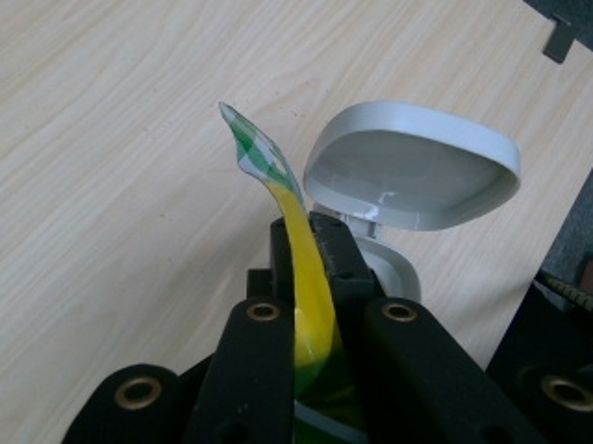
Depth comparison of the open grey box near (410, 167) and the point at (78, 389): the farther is the point at (78, 389).
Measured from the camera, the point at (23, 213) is 26cm away.
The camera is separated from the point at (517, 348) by 39cm.
